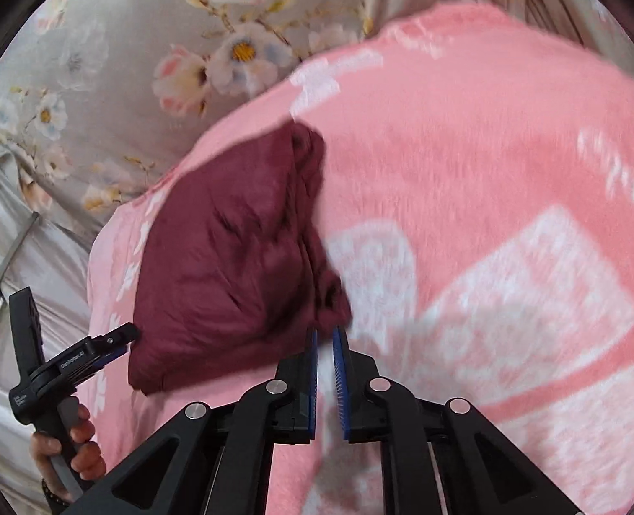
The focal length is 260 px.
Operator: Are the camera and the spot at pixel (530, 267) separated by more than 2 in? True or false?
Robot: True
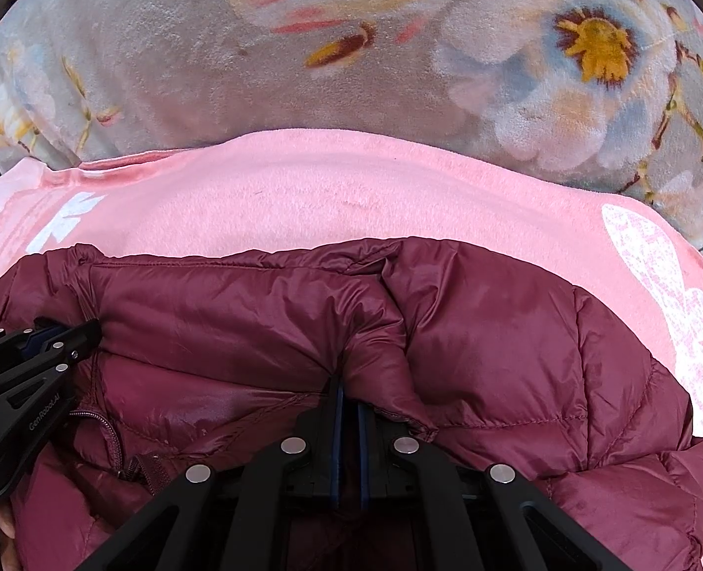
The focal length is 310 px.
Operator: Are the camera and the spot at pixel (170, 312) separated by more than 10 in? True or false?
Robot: False
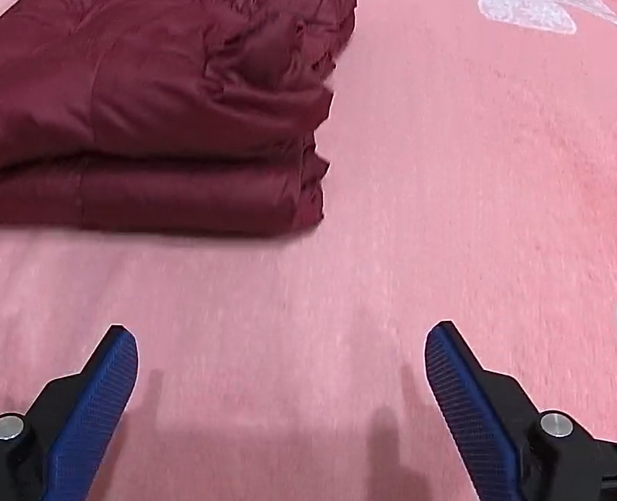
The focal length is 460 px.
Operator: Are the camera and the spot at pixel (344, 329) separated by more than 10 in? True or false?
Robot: False
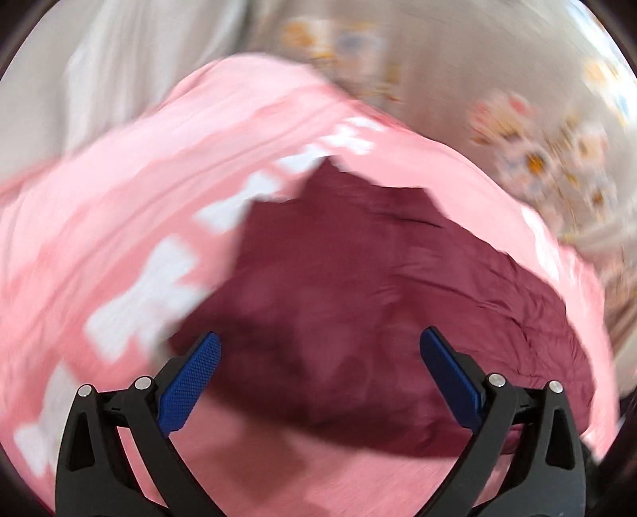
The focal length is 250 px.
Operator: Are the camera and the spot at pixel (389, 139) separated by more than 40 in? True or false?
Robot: False
